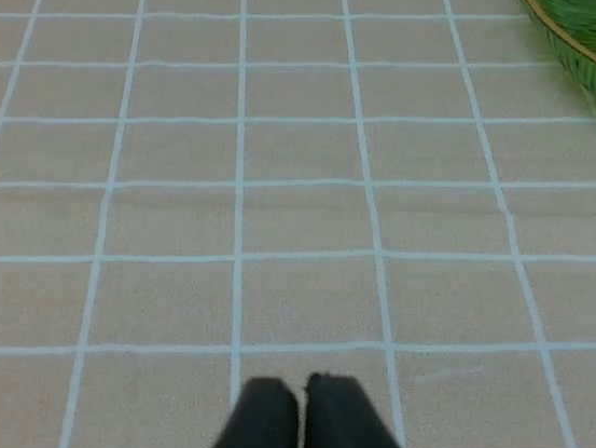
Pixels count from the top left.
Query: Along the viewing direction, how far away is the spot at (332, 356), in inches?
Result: 12.0
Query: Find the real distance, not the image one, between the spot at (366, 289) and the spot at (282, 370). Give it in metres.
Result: 0.045
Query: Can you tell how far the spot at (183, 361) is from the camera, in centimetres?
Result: 30.2
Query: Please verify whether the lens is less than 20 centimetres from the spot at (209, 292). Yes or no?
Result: No
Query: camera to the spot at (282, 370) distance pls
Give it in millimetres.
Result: 300
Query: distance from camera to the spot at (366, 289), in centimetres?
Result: 32.6
